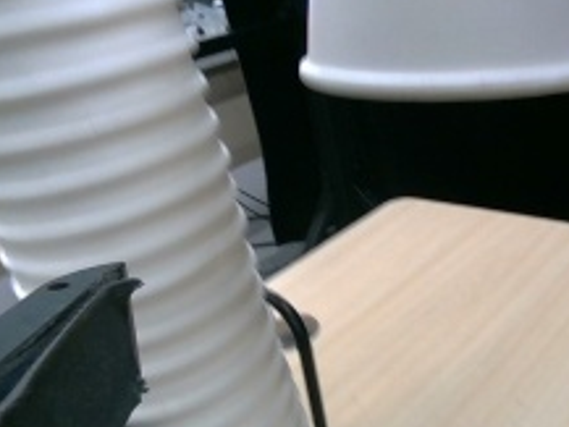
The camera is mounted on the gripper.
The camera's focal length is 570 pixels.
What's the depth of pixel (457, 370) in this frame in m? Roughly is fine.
around 0.36m

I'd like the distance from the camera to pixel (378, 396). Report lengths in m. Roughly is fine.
around 0.36m

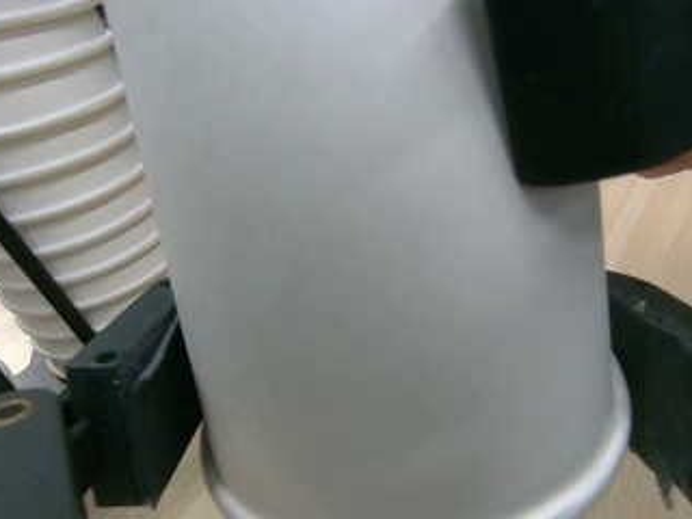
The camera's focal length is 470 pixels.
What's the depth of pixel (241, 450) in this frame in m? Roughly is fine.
around 0.07m

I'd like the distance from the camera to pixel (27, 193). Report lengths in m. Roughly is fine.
around 0.16m

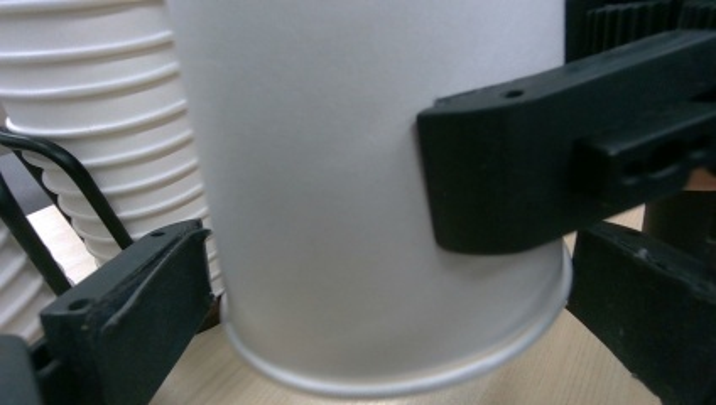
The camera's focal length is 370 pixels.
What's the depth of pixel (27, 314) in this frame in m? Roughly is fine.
around 0.15m

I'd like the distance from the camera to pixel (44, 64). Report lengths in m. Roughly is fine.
around 0.14m

